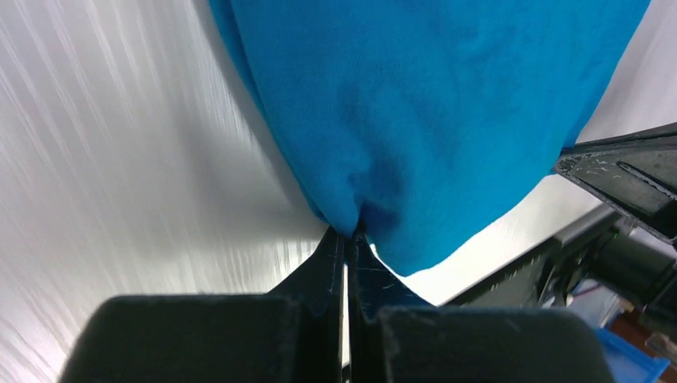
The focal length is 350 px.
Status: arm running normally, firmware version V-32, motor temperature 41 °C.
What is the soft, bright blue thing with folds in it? A piece of cloth
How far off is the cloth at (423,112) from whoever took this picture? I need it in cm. 13.7 cm, roughly.
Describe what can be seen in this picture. A black gripper at the bottom of the view has its tips at the edge of a bright blue cloth, over a pale, shiny surface. Another dark, pointed gripper-like part reaches in from the right and touches the cloth too. Some dark equipment and blurry clutter can be seen in the lower right corner.
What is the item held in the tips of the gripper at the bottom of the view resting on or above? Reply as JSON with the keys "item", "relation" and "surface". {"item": "blue cloth", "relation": "on or just above", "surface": "pale, shiny surface"}
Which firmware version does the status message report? The status message reports firmware version V-32.
